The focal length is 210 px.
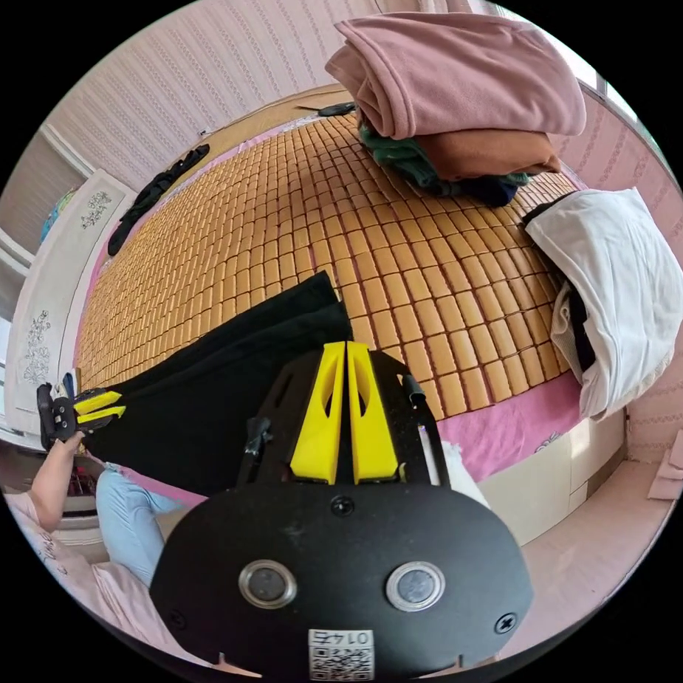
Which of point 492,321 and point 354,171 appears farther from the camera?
point 354,171

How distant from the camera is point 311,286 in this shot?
0.205 meters

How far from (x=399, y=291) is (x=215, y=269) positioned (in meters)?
0.255

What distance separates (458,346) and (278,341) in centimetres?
17.0

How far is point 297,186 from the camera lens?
274 millimetres

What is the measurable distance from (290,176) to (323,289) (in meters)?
0.261

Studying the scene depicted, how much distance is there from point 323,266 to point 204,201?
0.412m

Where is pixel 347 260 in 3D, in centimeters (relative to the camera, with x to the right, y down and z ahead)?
(0.6, -8.5, 20.8)

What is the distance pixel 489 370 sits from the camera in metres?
0.149

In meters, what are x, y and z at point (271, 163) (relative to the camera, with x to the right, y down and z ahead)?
(-0.149, -0.374, 0.326)

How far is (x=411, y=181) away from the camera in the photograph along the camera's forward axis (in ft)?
0.733

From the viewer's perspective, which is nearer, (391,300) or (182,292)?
(391,300)

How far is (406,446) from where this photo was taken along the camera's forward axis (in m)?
0.062

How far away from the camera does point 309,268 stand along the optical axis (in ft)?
0.710

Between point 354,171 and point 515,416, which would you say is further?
point 354,171

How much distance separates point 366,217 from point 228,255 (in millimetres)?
197

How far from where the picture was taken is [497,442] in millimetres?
136

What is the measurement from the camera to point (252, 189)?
0.307 metres

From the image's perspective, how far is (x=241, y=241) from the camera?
26.2cm

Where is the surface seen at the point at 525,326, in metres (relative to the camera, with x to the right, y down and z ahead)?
(0.173, -0.015, 0.148)
